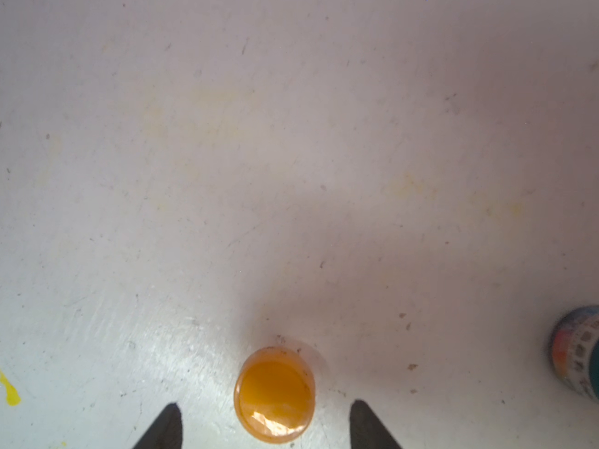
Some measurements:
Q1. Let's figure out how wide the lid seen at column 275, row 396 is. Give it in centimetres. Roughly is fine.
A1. 3 centimetres

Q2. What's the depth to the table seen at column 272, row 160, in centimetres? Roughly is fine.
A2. 13 centimetres

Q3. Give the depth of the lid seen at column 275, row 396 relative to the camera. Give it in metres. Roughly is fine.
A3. 0.12 metres

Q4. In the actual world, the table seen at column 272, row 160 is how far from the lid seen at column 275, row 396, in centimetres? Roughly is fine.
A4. 9 centimetres

